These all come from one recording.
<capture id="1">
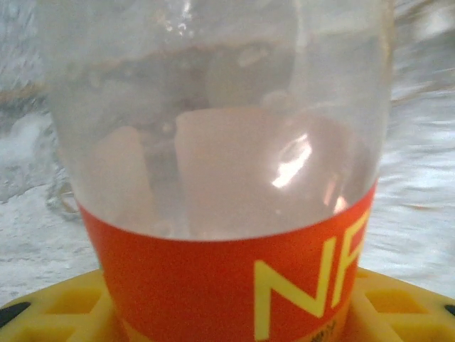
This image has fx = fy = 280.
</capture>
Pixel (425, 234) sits 19.5 centimeters from the camera.
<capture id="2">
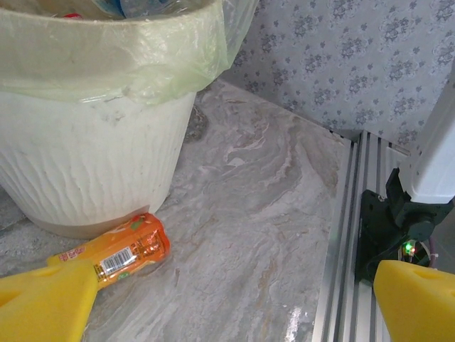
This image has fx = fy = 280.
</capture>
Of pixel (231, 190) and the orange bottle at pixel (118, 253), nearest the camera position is the orange bottle at pixel (118, 253).
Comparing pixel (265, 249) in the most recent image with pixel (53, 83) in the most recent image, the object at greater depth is pixel (265, 249) in the most recent image.
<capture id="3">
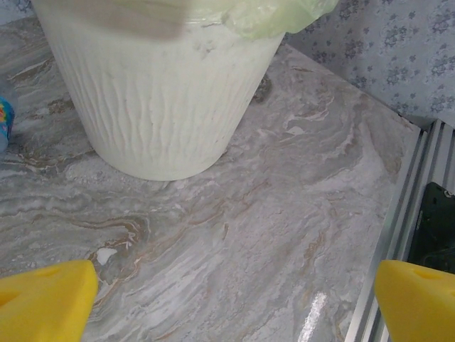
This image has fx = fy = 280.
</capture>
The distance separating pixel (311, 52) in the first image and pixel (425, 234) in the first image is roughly 15.2 centimeters.
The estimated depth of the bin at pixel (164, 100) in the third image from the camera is 24.4 centimeters.
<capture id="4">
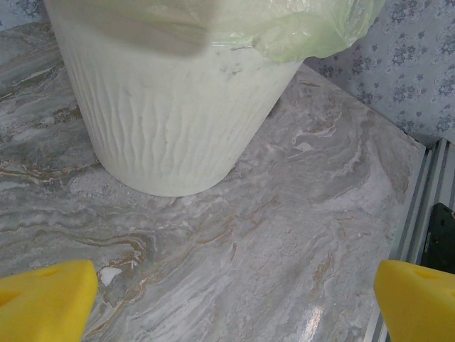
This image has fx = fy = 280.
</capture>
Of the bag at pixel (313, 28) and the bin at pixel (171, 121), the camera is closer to the bag.
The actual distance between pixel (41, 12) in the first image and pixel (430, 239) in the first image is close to 26.3 centimeters.
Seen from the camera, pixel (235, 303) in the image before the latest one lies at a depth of 32.9 centimeters.
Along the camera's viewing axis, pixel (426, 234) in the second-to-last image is 44.3 centimeters out.
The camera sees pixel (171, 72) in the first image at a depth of 13.4 centimeters.
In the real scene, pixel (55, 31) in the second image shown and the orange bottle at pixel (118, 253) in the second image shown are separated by 23.8 centimeters, point to point.
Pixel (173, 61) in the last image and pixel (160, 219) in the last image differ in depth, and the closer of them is pixel (173, 61) in the last image.
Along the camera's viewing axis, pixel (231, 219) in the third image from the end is 44.7 centimeters out.
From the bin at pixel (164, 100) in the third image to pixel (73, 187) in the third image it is 19.8 centimeters.
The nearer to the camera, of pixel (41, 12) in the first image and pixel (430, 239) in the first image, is pixel (41, 12) in the first image.
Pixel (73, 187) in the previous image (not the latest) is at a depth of 35.3 centimeters.
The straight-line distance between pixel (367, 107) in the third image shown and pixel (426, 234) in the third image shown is 28.6 centimeters.
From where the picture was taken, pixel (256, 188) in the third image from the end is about 49.9 centimeters away.
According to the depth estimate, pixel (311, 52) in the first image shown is 14.2 centimeters from the camera.
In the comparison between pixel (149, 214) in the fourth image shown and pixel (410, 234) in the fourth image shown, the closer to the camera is pixel (149, 214) in the fourth image shown.
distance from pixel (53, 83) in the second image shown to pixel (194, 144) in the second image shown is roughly 36.4 centimeters
